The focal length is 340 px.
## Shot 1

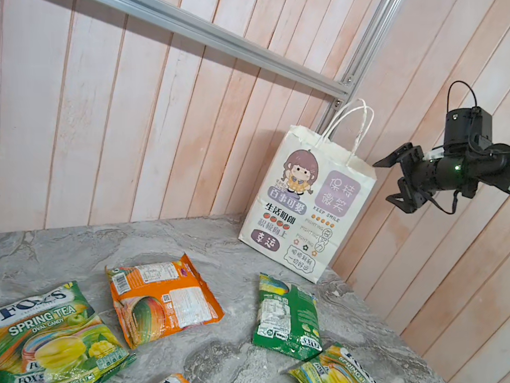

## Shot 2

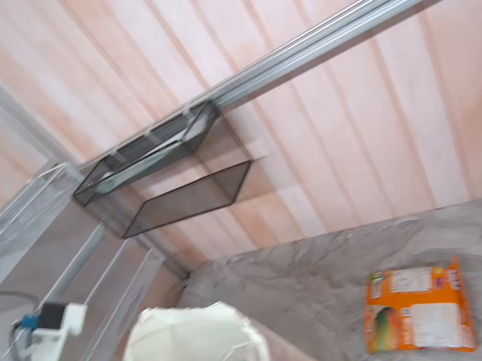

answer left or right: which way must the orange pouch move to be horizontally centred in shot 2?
left
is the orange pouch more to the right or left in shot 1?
left
